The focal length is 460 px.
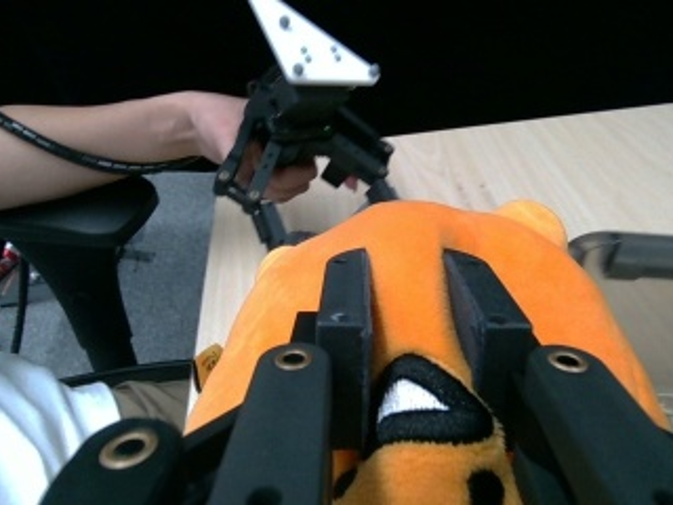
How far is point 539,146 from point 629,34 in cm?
88.2

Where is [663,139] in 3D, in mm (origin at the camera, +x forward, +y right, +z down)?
(516, 384, -132)

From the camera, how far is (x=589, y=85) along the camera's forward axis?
1.189 m

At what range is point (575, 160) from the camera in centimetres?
50.2

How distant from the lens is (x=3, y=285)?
1.403m

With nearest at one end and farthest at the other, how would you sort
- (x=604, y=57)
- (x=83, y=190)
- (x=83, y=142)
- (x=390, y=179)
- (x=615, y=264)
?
(x=615, y=264)
(x=83, y=142)
(x=83, y=190)
(x=390, y=179)
(x=604, y=57)

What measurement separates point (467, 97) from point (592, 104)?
15.00 inches

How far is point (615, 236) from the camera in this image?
0.793 feet

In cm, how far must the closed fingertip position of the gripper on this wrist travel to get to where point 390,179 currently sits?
40.8

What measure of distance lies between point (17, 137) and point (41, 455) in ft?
0.836

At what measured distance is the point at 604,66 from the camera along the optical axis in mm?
1159

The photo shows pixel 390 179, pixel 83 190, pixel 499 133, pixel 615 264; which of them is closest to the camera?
pixel 615 264

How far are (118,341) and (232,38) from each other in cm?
75.8

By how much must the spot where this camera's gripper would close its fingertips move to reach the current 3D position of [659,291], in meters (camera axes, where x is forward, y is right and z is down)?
(0.143, 0.173, 0.016)

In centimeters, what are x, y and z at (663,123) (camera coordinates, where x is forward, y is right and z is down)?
(54.1, 40.3, -15.9)

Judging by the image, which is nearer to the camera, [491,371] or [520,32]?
[491,371]

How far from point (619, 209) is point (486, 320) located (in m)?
0.454

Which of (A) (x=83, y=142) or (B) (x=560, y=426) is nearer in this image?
(B) (x=560, y=426)

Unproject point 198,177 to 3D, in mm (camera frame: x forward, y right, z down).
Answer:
(1721, -509, -277)

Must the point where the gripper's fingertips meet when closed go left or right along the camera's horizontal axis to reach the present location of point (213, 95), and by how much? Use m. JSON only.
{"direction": "left", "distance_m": 0.115}

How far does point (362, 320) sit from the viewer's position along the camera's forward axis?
0.232 ft

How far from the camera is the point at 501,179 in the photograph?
0.489 metres

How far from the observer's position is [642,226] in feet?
1.382

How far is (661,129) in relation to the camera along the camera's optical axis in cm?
53.2

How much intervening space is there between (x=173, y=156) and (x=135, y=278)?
1.084 metres

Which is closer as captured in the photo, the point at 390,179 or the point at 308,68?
the point at 308,68

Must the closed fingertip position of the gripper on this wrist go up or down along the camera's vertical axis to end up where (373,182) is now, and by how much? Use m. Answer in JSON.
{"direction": "up", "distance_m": 0.060}
